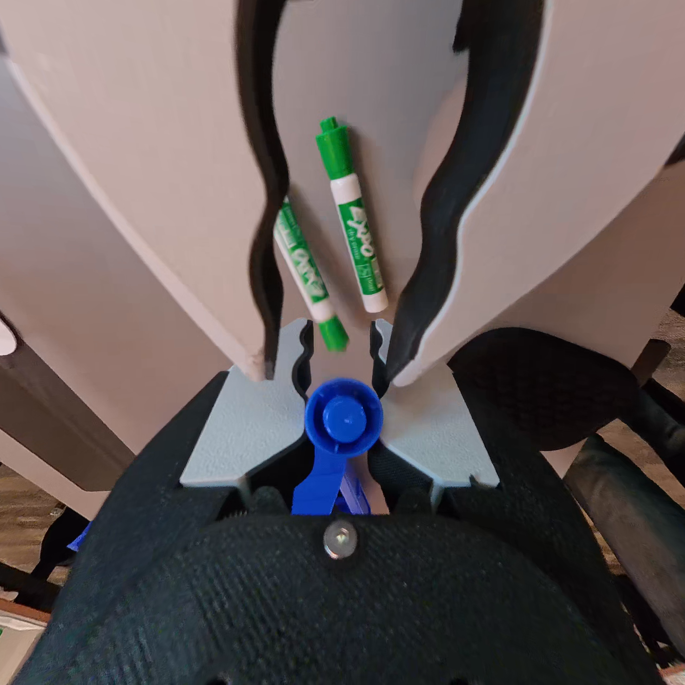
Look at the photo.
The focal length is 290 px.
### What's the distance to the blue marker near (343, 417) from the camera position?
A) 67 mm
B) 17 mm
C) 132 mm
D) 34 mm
A) 67 mm

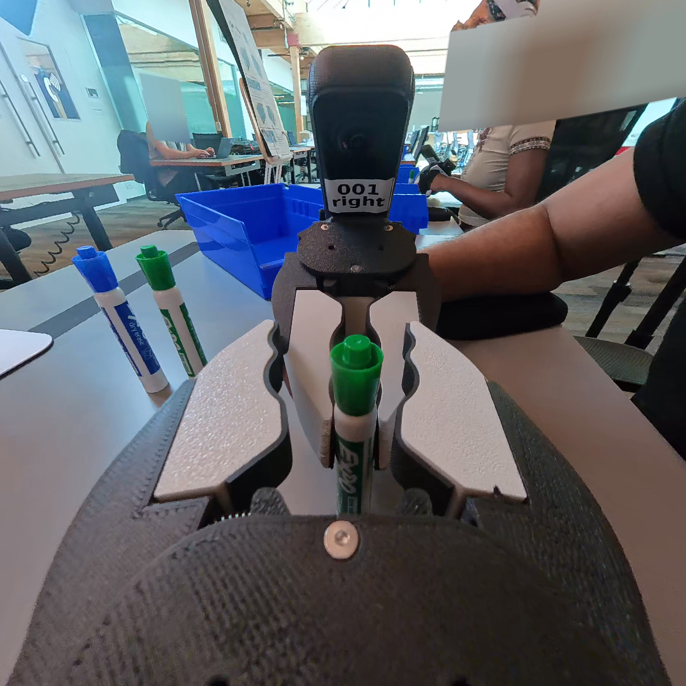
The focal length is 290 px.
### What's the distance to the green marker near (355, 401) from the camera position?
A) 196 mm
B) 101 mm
B) 101 mm

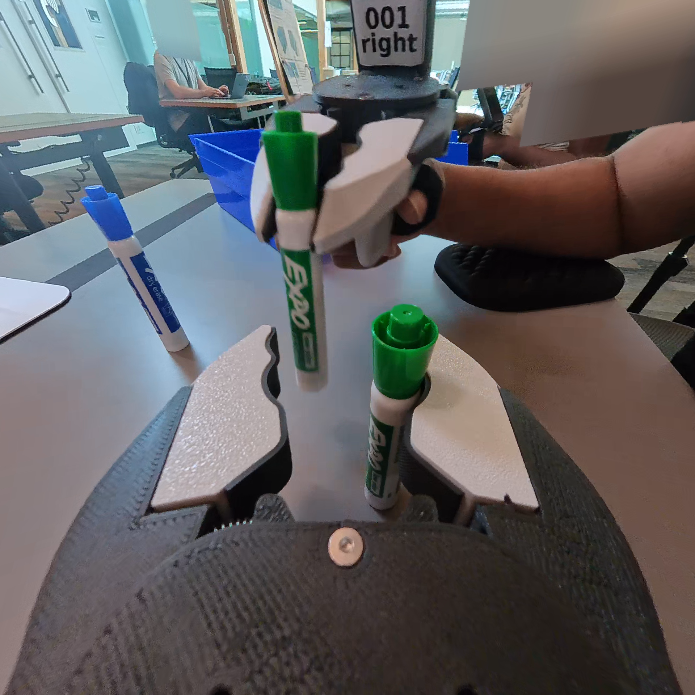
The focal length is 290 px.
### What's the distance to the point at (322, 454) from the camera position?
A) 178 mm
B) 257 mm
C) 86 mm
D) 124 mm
A) 178 mm

